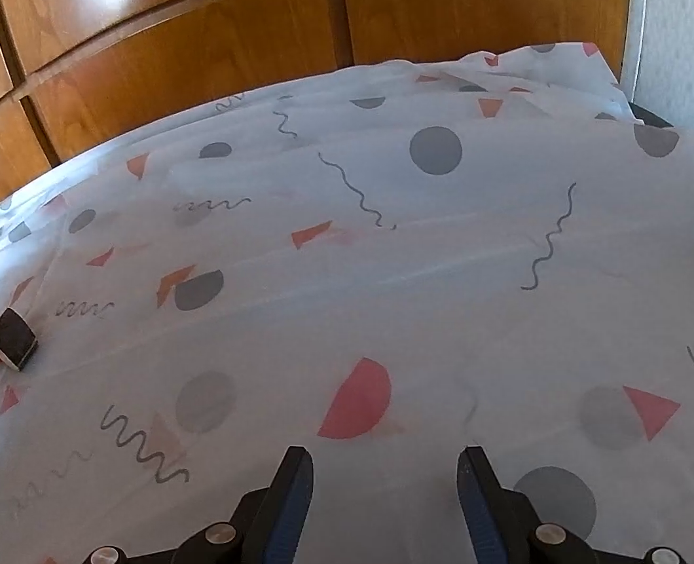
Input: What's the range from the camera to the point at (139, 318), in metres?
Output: ~0.208 m
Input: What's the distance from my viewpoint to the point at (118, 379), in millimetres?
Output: ~177 mm
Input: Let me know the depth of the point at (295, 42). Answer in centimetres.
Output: ~39.4 cm
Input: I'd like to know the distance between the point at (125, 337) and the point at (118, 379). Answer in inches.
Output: ~1.2 in
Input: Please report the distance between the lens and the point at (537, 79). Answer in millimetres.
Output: ~343 mm
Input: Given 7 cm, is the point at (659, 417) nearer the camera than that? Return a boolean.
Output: False
